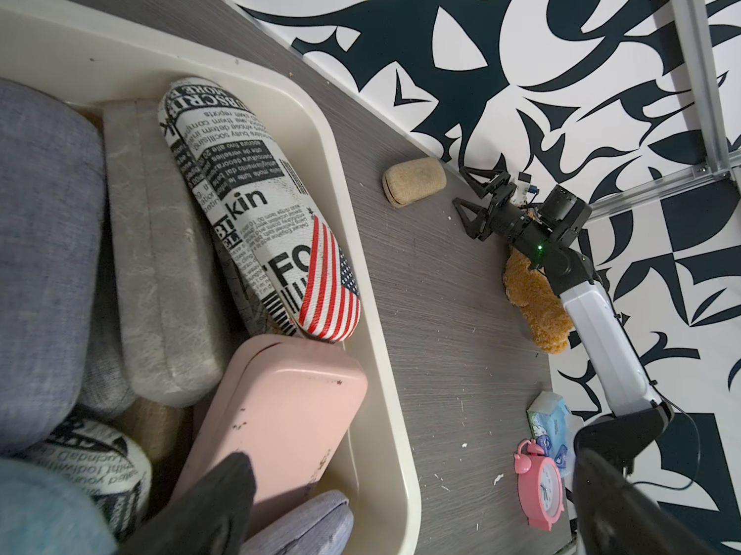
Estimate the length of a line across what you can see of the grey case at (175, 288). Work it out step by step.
Actual size ≈ 14.0 cm
Edge pixels: (161, 130), (186, 406)
Apparent size = √((186 - 161)² + (406 - 130)²) = 277 px
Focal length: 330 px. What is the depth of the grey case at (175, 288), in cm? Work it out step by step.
Depth = focal length · actual size / apparent size = 330 · 14.0 / 277 = 16.7 cm
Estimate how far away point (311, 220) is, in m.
0.206
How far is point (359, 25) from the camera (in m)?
0.466
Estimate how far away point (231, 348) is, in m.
0.183
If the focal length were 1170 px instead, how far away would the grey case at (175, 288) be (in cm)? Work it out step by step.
Depth = focal length · actual size / apparent size = 1170 · 14.0 / 277 = 59.1 cm
